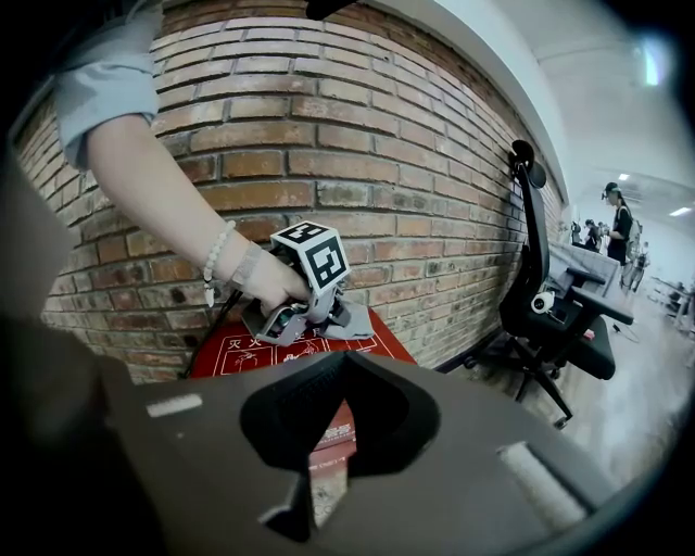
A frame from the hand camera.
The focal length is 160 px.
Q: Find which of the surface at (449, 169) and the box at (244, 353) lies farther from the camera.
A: The surface at (449, 169)
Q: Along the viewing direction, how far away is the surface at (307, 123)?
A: About 24.5 centimetres
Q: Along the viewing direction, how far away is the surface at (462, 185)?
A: About 41.4 centimetres
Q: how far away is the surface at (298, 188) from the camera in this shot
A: About 28.1 centimetres
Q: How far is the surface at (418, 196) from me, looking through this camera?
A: About 37.3 centimetres
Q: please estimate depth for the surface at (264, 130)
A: About 22.5 centimetres
